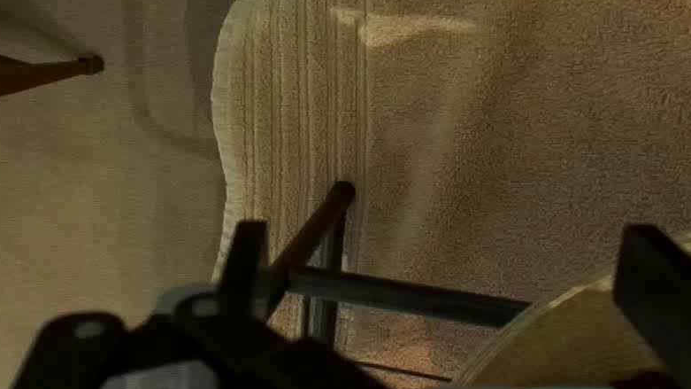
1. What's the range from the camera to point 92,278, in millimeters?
1423 mm from the camera.
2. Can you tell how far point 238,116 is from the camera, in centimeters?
It's 43.9 cm away.
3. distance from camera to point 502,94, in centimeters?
It's 39.9 cm away.
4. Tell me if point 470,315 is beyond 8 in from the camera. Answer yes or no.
yes
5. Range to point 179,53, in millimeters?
I'd say 1224 mm.
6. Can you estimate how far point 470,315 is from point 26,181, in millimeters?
I get 1324 mm.
